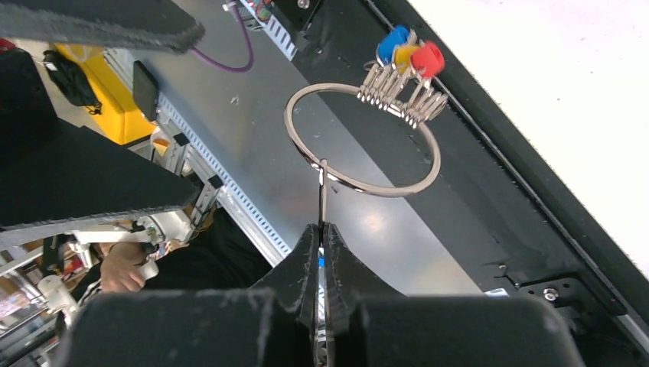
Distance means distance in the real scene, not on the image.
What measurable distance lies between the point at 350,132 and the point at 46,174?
34.6cm

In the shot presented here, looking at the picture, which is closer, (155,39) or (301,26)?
(155,39)

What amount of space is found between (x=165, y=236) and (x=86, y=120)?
6.076ft

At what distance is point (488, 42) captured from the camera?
29.7 cm

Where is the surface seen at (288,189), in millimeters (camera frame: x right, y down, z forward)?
(-65, 6, 595)

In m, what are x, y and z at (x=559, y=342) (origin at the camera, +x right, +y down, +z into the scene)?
(0.021, 0.014, 0.030)

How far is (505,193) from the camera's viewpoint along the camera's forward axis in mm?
359

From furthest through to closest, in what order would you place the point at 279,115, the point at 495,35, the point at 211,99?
the point at 211,99 > the point at 279,115 > the point at 495,35

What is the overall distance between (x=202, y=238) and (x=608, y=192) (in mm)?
989

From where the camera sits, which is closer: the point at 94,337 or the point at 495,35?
the point at 94,337

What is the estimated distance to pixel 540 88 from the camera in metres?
0.29

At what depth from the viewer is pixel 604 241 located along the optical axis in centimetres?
32.1

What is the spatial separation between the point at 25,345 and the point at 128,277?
2807 millimetres

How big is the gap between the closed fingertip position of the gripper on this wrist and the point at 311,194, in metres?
0.41

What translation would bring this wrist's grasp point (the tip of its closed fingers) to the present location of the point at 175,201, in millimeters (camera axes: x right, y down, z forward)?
(-72, -10, 11)

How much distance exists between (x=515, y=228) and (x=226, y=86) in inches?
18.88

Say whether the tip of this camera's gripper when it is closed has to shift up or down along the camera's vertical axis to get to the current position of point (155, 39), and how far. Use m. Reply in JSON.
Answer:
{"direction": "up", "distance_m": 0.057}

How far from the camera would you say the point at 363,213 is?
0.51 meters

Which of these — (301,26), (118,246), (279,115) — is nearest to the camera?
(301,26)

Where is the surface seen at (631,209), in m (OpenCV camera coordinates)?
(0.274, 0.020, 0.292)

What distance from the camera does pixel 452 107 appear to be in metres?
0.35

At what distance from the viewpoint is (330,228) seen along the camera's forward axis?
12.7 cm

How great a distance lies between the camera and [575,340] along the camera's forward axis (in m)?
0.37

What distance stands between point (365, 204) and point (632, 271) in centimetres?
30.5

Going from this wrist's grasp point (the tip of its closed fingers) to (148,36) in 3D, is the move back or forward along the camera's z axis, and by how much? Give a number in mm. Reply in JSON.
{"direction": "back", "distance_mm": 62}

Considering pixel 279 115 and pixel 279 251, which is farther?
pixel 279 251

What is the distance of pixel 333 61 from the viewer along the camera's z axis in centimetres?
40.6
